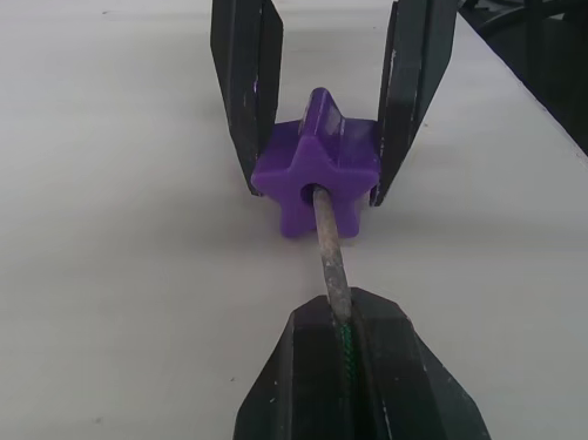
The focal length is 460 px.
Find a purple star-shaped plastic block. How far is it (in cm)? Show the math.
Location: (328, 149)
Edge pixels: (292, 236), (340, 113)
Size in pixels = √((340 - 292)² + (236 - 113)²) = 132 px
Real size ≈ 3.5 cm
Depth = focal length × real size / size in pixels = 460 × 3.5 / 132 = 12.2 cm
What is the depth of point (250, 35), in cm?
11.3
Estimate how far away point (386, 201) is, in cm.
14.0
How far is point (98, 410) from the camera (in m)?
0.097
